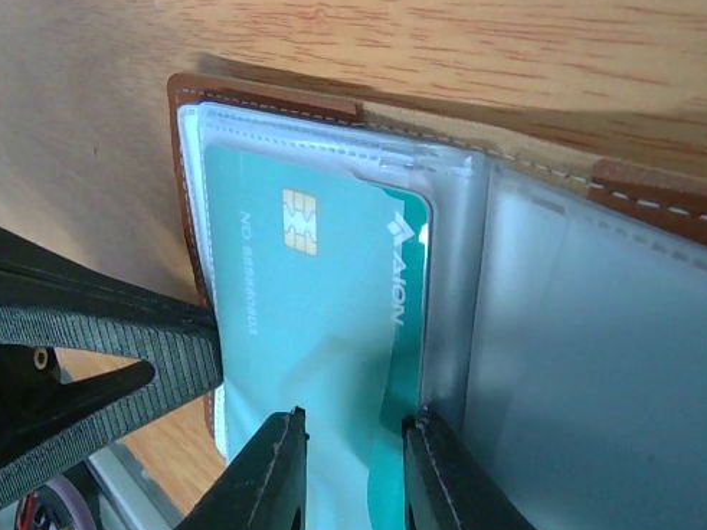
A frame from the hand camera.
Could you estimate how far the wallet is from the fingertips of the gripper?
46 mm.
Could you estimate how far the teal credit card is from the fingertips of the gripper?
33 mm.
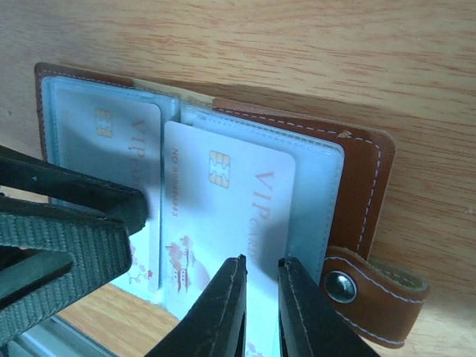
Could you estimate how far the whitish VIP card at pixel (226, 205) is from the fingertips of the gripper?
25 mm.
